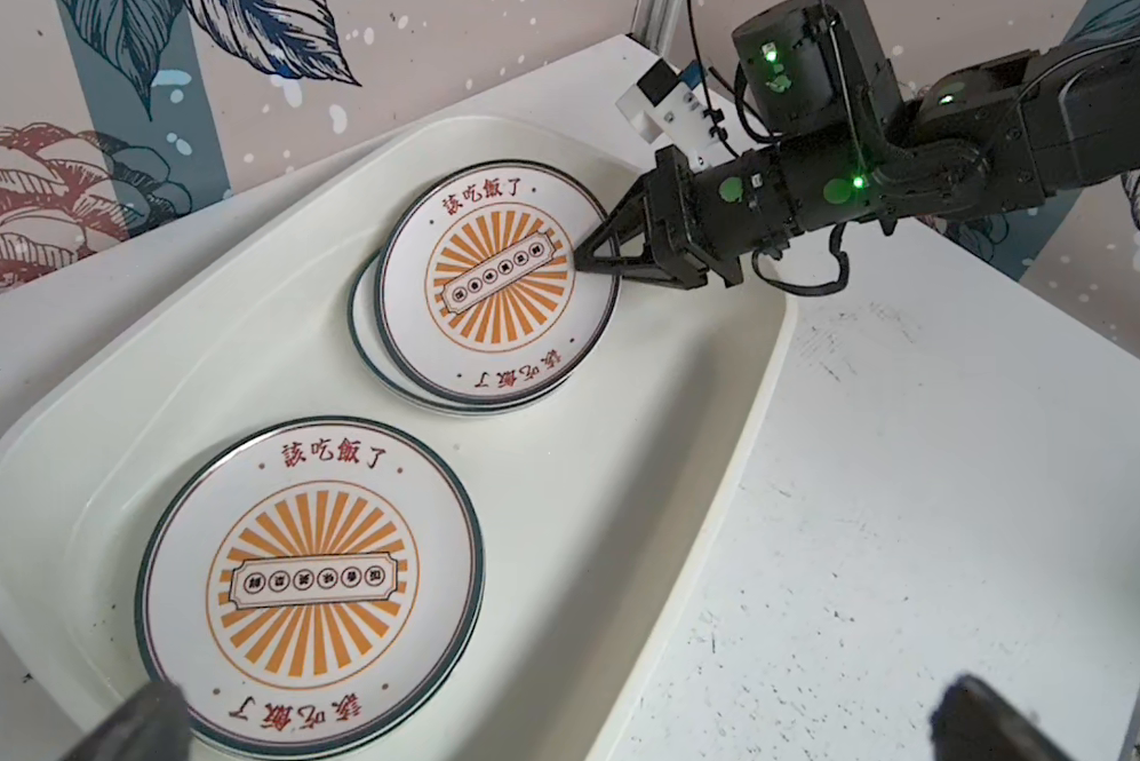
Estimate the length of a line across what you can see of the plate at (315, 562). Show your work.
Physical span ≈ 17.8 cm
Edge pixels: (213, 461), (411, 712)
Span in pixels = sqrt((411 - 213)^2 + (712 - 461)^2) = 320 px
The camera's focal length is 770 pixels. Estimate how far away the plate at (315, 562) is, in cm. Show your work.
Distance from the camera = focal length * physical span / span in pixels = 770 * 17.8 / 320 = 42.8 cm
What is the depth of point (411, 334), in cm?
56.0
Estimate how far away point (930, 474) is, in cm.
57.5
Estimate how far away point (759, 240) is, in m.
0.481
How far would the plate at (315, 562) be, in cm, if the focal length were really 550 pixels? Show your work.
Distance from the camera = focal length * physical span / span in pixels = 550 * 17.8 / 320 = 30.6 cm
